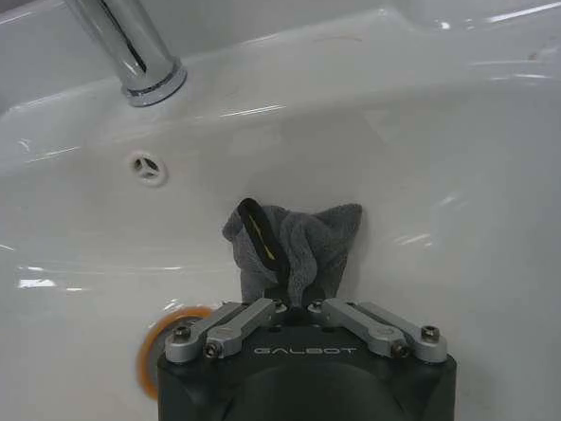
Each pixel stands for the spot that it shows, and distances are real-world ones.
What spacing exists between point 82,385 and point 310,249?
8.18 inches

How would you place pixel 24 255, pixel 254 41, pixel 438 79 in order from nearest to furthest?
1. pixel 438 79
2. pixel 254 41
3. pixel 24 255

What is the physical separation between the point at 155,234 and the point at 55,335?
0.399 feet

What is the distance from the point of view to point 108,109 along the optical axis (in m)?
0.284

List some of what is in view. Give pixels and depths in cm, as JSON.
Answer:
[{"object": "tap", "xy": [127, 36], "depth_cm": 24.0}, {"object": "grey-black towel", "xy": [298, 236], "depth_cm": 20.7}]

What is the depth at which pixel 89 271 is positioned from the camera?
0.316 meters

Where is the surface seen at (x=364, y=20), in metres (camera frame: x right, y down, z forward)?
(0.057, -0.130, 0.253)

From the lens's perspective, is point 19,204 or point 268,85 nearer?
point 268,85

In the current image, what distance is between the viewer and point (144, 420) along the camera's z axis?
247 mm

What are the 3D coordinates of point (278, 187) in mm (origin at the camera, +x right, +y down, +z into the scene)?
(-2, -15, 246)

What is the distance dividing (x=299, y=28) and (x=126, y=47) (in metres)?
0.122

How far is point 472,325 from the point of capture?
211mm

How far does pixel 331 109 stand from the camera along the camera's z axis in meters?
0.212

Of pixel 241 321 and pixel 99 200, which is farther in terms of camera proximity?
pixel 99 200

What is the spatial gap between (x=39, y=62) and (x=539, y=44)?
0.365m

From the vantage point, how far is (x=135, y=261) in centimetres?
30.6

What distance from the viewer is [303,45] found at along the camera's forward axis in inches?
10.13

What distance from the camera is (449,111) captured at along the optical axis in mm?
193
